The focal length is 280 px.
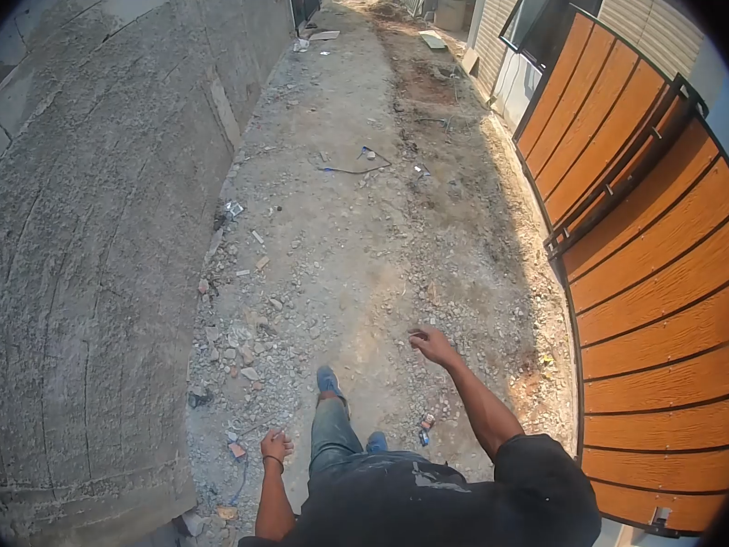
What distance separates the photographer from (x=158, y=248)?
1056 millimetres

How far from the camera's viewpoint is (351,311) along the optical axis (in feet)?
5.079

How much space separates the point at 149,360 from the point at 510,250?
2.294m

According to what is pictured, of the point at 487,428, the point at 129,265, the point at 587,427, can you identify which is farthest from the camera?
the point at 587,427

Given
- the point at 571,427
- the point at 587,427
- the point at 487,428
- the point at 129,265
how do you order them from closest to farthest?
1. the point at 487,428
2. the point at 129,265
3. the point at 587,427
4. the point at 571,427

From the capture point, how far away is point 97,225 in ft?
2.103

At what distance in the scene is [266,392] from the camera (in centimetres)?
133.1

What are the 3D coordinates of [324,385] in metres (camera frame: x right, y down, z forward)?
(-0.191, 0.540, 1.282)

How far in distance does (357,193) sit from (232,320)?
46.17 inches

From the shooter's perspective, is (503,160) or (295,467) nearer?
(295,467)

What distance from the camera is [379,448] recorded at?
1204 mm

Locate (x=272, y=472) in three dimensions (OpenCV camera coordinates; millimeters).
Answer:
(-197, 437, 482)

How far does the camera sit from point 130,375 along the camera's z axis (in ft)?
2.567

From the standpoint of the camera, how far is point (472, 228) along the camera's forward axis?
1936mm

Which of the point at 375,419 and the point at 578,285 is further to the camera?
the point at 578,285

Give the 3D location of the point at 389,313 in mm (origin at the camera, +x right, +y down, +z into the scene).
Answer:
(140, 221, 1565)

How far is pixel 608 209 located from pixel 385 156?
5.601 ft

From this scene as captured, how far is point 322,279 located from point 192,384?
0.971 meters

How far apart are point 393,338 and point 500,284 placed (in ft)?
2.844

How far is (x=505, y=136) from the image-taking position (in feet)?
7.467

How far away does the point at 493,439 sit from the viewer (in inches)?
15.20

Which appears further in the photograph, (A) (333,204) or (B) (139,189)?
(A) (333,204)

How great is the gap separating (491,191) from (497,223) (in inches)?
13.49
